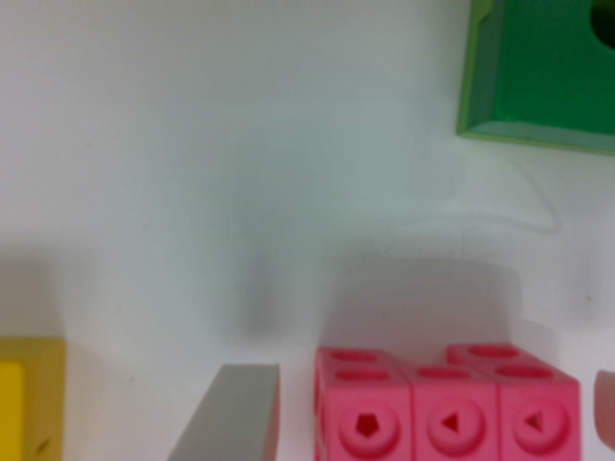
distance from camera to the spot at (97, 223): 5.8 in.
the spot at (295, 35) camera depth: 5.8 in.
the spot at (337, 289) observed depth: 5.9 in.
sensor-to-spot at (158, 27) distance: 5.8 in.
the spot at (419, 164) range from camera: 5.9 in.
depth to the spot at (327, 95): 5.9 in.
